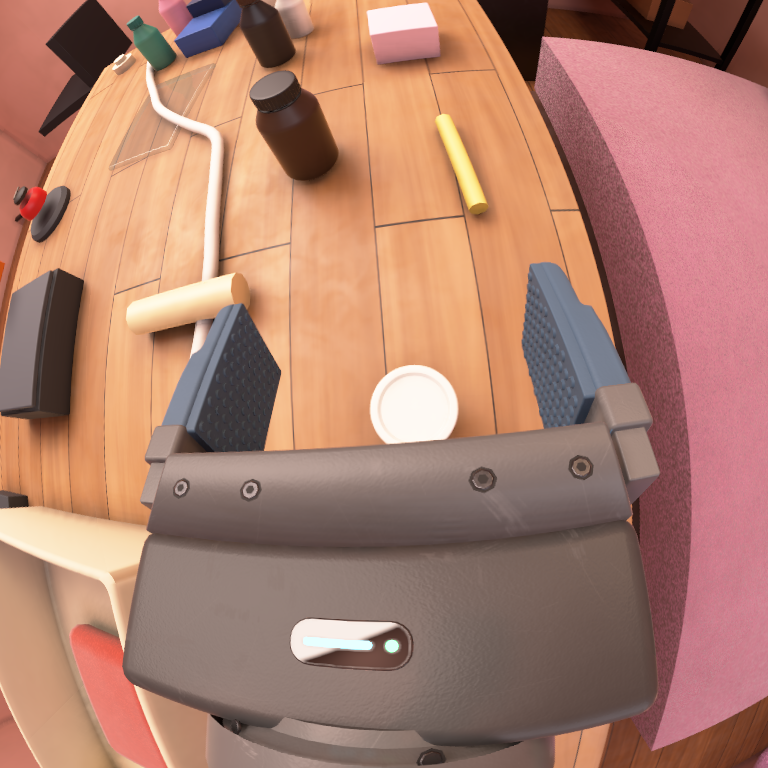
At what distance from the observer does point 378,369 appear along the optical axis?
29.8cm

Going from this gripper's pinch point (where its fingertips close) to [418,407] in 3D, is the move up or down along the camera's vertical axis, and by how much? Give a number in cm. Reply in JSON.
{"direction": "down", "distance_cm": 3.6}

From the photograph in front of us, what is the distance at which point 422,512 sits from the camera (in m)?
0.060

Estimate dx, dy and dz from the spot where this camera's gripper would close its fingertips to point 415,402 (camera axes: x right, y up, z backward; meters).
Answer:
(0.018, -0.033, -0.111)

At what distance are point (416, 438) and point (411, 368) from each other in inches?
1.76

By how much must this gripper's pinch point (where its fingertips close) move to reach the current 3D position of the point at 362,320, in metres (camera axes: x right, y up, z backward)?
(-0.019, 0.030, -0.177)

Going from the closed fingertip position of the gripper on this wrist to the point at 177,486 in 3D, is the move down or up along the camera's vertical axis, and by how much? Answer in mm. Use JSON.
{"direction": "down", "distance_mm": 43}

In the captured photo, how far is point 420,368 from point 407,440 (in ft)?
0.153

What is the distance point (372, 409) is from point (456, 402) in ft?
0.176

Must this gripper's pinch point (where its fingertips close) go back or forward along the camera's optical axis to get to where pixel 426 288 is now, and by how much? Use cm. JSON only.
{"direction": "forward", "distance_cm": 17.2}

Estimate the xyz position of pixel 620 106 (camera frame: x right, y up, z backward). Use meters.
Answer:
(0.582, 0.683, -0.628)

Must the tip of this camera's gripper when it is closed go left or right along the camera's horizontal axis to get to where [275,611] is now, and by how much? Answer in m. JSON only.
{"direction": "left", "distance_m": 0.019}

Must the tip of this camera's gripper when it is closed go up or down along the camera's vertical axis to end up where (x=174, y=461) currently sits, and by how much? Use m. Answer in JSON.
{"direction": "down", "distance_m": 0.039}

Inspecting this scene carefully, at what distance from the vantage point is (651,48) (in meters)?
0.737

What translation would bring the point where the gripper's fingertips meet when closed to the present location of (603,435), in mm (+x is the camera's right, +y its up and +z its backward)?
(39, -31, 68)

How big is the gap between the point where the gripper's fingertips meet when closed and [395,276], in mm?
190

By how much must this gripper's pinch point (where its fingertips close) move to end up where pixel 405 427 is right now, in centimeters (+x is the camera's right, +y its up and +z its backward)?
(1.2, -4.9, -11.0)

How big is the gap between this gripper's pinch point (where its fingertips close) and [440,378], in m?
0.115

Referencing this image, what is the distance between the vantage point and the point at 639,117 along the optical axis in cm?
61.6

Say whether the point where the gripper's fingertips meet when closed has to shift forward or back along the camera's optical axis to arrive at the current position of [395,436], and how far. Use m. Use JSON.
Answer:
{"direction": "forward", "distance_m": 0.110}
